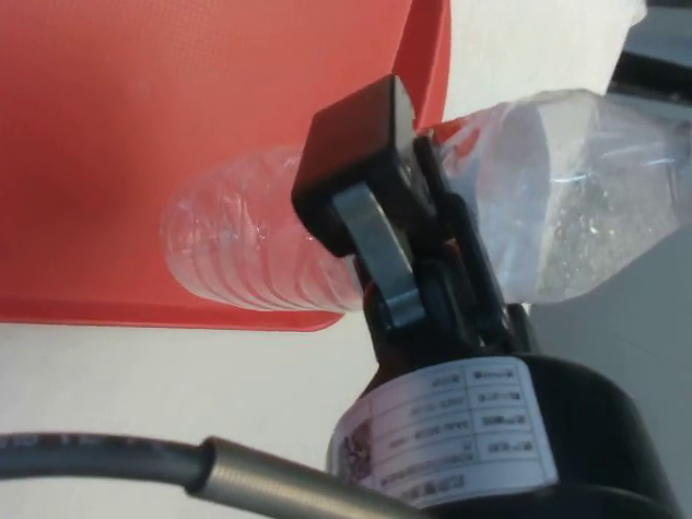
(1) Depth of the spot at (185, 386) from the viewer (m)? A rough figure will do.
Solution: 0.44
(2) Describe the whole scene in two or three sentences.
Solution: A black robotic gripper with a white label on its body is positioned at a clear plastic bottle lying on its side. The bottle extends over the edge of a red tray on a pale surface. A dark cable with a metallic sleeve runs across the bottom of the view.
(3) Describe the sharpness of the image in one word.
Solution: Blurry
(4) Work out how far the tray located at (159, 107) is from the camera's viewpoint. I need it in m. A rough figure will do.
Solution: 0.36
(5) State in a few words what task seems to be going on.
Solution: Handling a plastic bottle with a gripper
